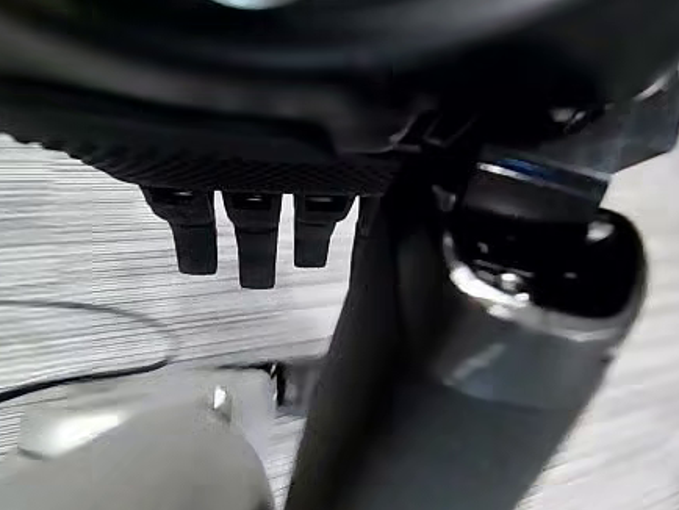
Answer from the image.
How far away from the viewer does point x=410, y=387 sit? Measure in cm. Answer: 5.7
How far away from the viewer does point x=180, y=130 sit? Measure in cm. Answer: 6.3
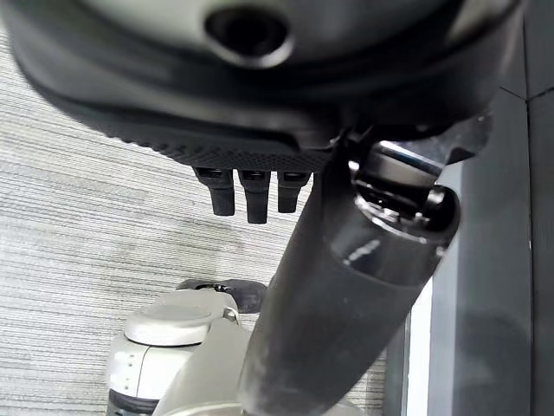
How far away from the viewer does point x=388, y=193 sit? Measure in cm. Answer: 6.4
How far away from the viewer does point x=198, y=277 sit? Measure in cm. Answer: 56.3
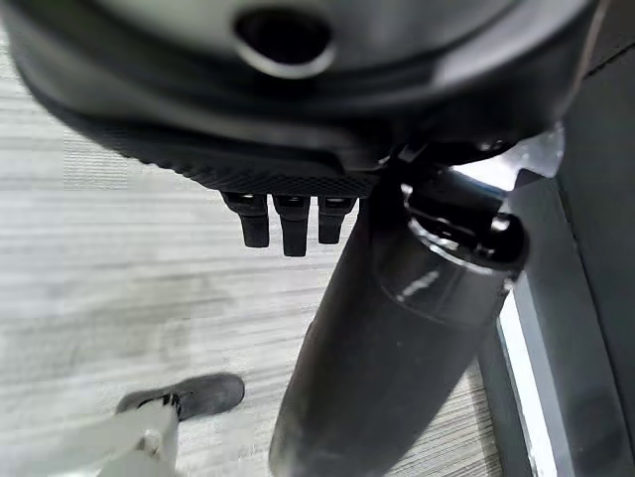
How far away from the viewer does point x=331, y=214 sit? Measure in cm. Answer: 14.4
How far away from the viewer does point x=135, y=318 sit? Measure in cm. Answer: 52.8
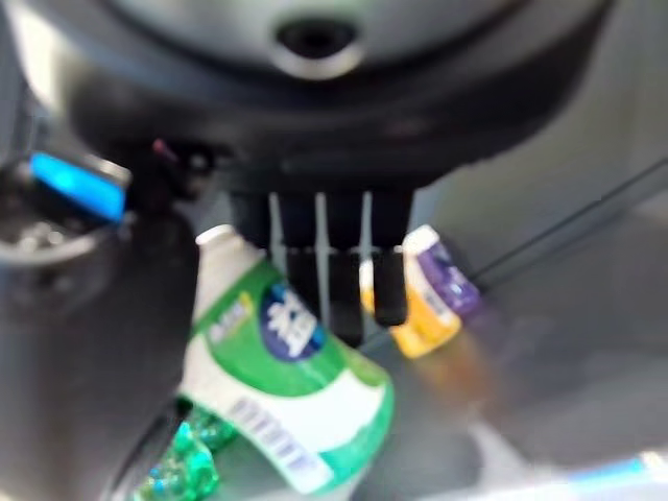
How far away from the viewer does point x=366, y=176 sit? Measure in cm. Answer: 7.2
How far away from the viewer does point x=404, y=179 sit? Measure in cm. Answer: 7.5
